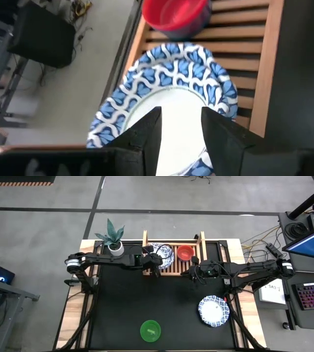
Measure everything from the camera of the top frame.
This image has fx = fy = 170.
the top bowl at <170, 101> lateral offset from jaws	0.5 cm to the left
Cam view up-or-down from the gripper's centerline for the red bowl at <176, 9>	Up
the red bowl at <176, 9> approach depth from the fingertips	24.8 cm
